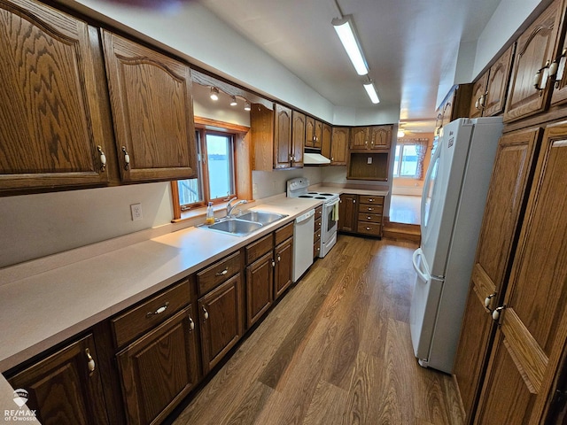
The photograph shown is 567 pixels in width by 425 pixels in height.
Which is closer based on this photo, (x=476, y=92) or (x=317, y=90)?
(x=476, y=92)

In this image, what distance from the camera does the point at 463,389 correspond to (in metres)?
1.40

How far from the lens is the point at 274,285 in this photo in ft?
7.52

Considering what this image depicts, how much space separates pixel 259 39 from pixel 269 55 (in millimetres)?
322

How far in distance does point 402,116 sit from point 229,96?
4.73 metres

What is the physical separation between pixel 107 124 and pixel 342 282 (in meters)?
2.76

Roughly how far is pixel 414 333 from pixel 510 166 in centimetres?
147

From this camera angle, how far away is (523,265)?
89 centimetres

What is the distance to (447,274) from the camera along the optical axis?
5.09ft

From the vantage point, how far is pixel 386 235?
4.69m

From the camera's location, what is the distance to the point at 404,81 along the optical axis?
120 inches

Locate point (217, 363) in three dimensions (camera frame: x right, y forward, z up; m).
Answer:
(-0.47, 1.66, -1.07)

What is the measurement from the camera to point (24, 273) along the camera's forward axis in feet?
3.70

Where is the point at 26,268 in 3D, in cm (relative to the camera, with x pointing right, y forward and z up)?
(-124, 113, -27)

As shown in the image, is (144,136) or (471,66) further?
(471,66)

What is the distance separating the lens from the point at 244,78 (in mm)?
1949

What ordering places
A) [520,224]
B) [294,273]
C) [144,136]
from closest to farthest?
[520,224] < [144,136] < [294,273]

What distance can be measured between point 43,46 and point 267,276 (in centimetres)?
192

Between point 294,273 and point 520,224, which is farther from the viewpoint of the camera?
point 294,273

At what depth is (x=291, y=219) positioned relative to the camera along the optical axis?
244 cm

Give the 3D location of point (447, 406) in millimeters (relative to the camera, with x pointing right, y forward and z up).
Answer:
(1038, 1479, -1228)

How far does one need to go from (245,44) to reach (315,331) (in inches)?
100

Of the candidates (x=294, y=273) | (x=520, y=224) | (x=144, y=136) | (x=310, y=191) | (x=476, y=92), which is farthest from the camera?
(x=310, y=191)
